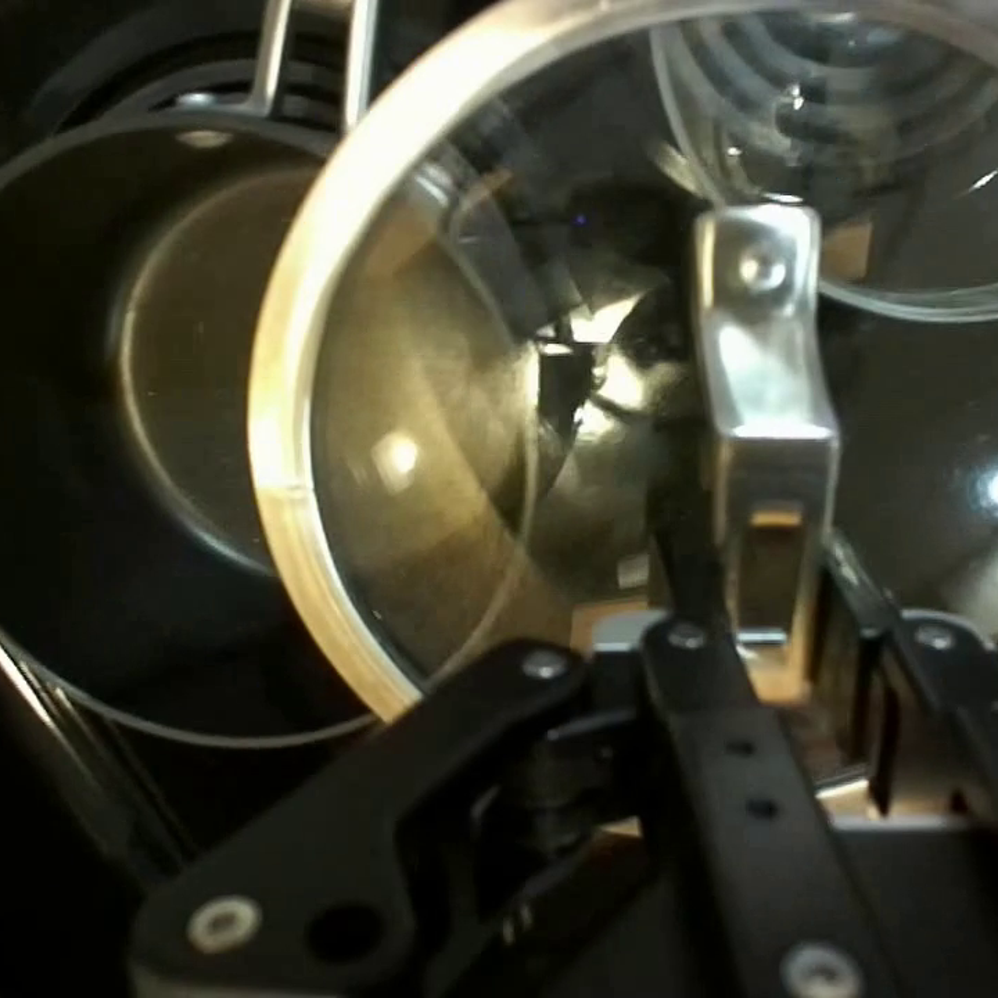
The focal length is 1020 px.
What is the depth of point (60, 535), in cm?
32.9
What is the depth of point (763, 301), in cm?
16.3
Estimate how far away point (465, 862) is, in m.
0.103
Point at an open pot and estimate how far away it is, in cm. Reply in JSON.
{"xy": [31, 444], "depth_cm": 32.4}
